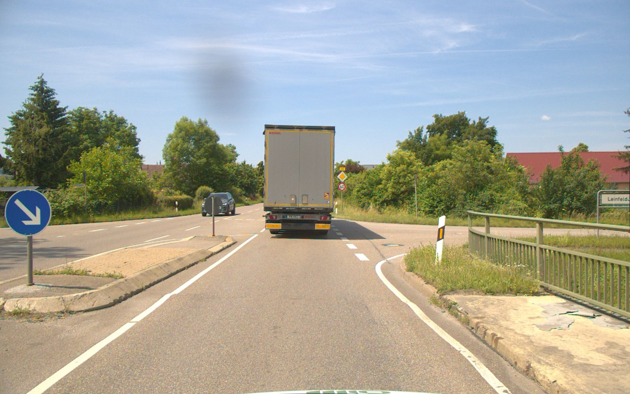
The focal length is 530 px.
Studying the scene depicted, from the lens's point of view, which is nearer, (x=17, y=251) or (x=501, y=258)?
(x=501, y=258)

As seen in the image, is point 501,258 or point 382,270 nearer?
point 501,258

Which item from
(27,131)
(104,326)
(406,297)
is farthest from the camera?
(27,131)

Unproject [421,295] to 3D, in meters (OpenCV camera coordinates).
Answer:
(1.57, 1.50, 8.26)

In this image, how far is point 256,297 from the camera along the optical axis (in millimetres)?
7978

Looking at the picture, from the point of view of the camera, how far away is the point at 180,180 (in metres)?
71.6

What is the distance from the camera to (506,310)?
250 inches

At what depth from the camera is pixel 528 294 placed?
7335 mm

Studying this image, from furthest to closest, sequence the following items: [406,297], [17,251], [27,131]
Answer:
[27,131], [17,251], [406,297]

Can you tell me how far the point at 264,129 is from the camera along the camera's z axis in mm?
20880

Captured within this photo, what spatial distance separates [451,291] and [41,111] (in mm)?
66786

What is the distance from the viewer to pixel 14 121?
62.0 m

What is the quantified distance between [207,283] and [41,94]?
211ft

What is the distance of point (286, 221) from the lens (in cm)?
1973

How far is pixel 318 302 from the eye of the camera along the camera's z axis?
757 centimetres

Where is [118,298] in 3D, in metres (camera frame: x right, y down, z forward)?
(-2.79, 1.38, 7.34)

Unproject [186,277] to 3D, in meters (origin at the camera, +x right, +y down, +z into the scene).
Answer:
(-2.47, 1.47, 9.77)

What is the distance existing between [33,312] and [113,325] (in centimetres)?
119

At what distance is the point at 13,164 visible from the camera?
203ft

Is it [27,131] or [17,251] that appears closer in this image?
[17,251]

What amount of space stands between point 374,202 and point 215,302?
3726 cm

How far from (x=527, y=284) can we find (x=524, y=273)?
0.99ft

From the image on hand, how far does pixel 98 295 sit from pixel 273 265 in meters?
4.98
